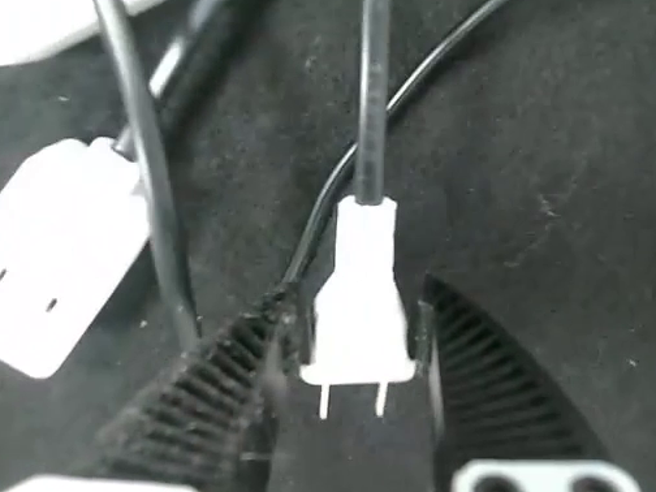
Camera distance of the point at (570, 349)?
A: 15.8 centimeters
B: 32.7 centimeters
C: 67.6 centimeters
A
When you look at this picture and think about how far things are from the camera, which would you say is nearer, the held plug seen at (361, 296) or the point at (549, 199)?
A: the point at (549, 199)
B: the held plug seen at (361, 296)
B
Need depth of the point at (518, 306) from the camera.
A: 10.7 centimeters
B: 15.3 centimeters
B
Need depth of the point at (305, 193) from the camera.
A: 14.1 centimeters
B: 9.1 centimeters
A
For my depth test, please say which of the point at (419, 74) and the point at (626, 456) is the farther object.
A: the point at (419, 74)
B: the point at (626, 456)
B
